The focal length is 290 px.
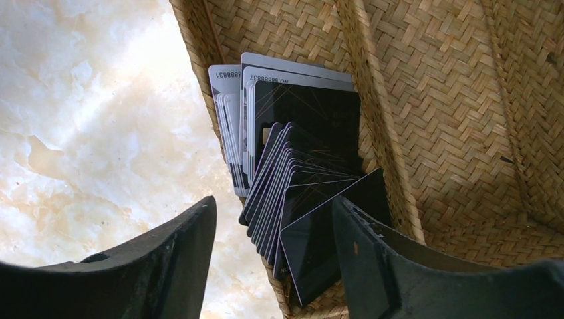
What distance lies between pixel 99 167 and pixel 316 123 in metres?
0.179

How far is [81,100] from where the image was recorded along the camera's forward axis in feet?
0.718

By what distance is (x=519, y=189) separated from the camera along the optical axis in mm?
194

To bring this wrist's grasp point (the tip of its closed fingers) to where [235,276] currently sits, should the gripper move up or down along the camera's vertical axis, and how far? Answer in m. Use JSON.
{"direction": "down", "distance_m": 0.072}

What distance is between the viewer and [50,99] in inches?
8.72

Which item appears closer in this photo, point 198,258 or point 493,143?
point 198,258

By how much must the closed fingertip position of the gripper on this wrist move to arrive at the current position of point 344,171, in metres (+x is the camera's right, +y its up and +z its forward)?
(0.040, 0.015, 0.018)

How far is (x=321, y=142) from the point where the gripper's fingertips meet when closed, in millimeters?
44

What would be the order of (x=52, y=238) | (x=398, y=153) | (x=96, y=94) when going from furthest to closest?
(x=52, y=238) → (x=96, y=94) → (x=398, y=153)

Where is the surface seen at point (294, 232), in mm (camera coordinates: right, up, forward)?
(6, -35, 142)

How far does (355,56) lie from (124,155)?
18.3 centimetres

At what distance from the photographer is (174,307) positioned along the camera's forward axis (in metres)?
0.088

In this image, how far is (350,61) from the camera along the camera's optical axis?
0.191m

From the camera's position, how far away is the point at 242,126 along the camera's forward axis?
5.66 inches

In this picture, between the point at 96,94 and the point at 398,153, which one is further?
the point at 96,94

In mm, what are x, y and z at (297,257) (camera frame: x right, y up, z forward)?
(8, -48, 144)

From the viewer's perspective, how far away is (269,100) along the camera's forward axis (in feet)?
0.472

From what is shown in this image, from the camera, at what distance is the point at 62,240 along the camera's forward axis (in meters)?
0.242

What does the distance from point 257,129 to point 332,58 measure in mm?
86

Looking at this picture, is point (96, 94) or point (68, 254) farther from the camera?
point (68, 254)

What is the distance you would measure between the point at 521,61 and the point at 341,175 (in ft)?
0.406

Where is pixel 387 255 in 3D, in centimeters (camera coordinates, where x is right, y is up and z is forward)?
(2.8, -2.5, 7.7)

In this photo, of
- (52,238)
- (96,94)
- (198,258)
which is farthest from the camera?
(52,238)

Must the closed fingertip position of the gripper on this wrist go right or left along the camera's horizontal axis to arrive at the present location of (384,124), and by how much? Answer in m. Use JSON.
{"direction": "right", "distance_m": 0.056}

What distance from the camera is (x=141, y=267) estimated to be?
67 millimetres

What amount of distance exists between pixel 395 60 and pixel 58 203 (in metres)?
0.283
